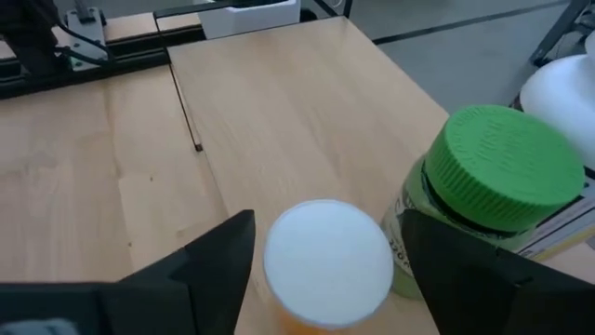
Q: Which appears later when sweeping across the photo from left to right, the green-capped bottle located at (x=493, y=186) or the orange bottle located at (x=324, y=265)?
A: the green-capped bottle
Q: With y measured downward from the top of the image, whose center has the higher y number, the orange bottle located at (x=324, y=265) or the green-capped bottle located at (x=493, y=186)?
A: the orange bottle
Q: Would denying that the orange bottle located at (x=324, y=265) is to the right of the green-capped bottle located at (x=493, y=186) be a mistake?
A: no
